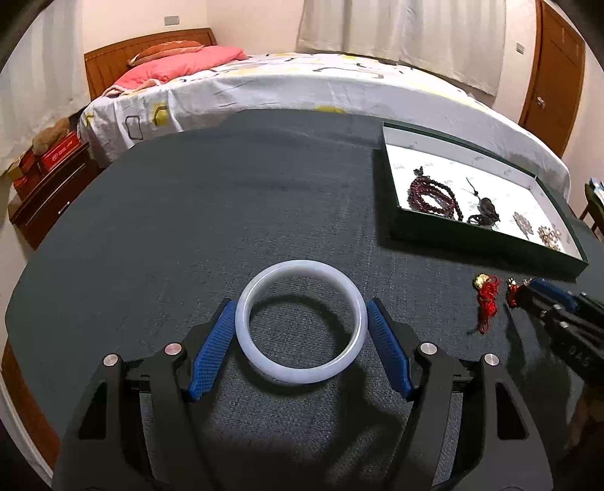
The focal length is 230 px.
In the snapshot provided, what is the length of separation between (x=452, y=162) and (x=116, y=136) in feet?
3.60

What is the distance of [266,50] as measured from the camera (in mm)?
1441

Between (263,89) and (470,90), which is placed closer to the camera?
(263,89)

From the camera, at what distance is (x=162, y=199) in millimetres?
227

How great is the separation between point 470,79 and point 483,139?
1.51m

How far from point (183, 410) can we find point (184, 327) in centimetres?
10.2

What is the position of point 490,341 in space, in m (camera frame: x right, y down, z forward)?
(0.144, 0.074, 0.123)

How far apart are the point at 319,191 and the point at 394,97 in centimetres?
41.3

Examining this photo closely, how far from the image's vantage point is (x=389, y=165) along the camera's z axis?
212 millimetres

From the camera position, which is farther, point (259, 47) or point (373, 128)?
point (259, 47)

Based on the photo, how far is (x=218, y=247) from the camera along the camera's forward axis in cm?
18.2

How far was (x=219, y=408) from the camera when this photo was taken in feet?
0.34

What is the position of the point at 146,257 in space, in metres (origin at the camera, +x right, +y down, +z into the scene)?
(-0.139, 0.011, 0.174)

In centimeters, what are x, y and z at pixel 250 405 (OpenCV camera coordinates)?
(-2.9, 9.0, 10.6)

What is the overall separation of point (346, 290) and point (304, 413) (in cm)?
7.5

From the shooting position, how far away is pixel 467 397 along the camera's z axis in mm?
56

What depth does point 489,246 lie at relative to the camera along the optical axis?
6.40 inches

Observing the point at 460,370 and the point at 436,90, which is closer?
the point at 460,370

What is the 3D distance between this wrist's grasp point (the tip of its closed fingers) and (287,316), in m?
0.02

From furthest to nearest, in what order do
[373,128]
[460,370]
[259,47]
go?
[259,47] → [373,128] → [460,370]

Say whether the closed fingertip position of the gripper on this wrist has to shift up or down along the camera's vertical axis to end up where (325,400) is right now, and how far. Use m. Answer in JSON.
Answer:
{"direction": "down", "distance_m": 0.053}

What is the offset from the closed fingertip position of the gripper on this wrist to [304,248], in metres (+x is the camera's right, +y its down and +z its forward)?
(0.002, -0.032, 0.052)

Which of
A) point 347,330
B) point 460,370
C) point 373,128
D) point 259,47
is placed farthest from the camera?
point 259,47

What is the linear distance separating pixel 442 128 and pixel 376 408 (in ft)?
1.91

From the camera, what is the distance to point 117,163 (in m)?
0.31

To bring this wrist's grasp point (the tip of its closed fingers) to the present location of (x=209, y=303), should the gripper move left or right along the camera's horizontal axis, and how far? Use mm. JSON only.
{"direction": "left", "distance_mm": 64}

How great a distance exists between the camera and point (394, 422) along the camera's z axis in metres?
0.10
